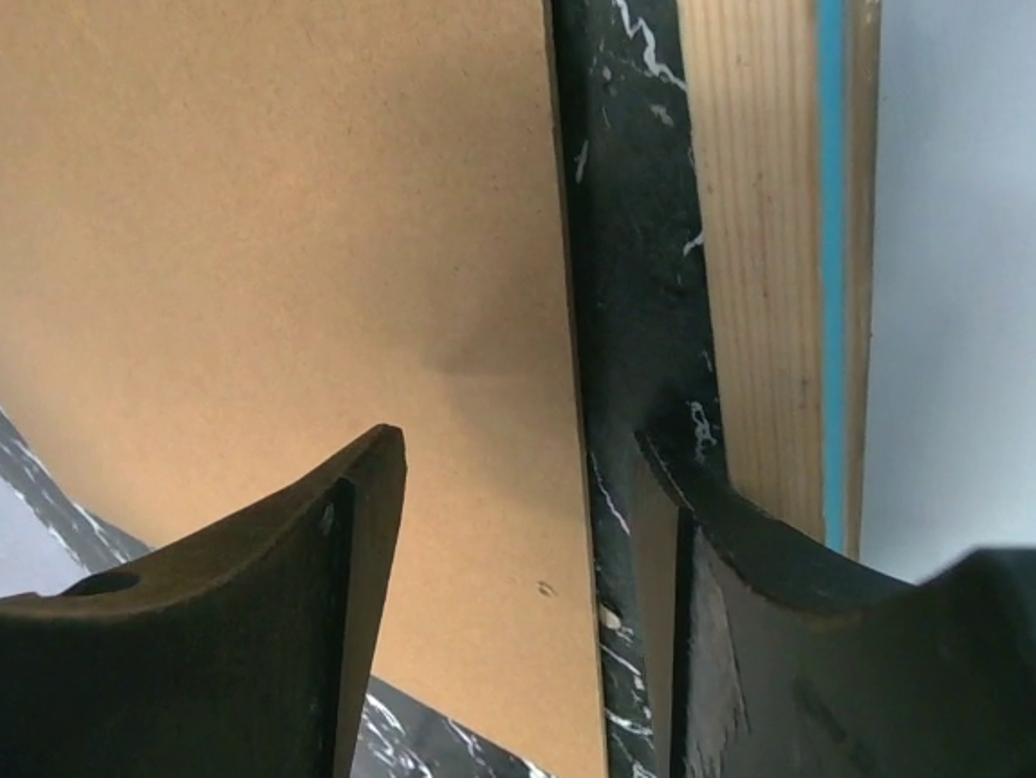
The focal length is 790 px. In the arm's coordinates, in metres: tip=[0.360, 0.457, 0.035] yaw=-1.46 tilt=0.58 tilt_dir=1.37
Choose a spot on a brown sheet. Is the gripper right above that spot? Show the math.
Brown sheet: pixel (175, 123)
Where the gripper would land: (541, 410)
Gap right in the image ≈ -0.087 m
Gap up in the image ≈ 0.042 m
Image right, in the arm's axes = (cos(yaw), sin(yaw)) = (cos(-1.46), sin(-1.46)) = (0.111, -0.994)
Image up, in the arm's axes = (-sin(yaw), cos(yaw)) = (0.994, 0.111)
Move = gap right × image right + gap up × image up = -0.087 × (0.111, -0.994) + 0.042 × (0.994, 0.111) = (0.032, 0.091) m
Goal = tip + move = (0.360, 0.457) + (0.032, 0.091) = (0.392, 0.548) m
Length of the move = √(0.032² + 0.091²) = 0.096 m
Lined up (within 0.02 m)? 0.096 ≥ 0.02, so no
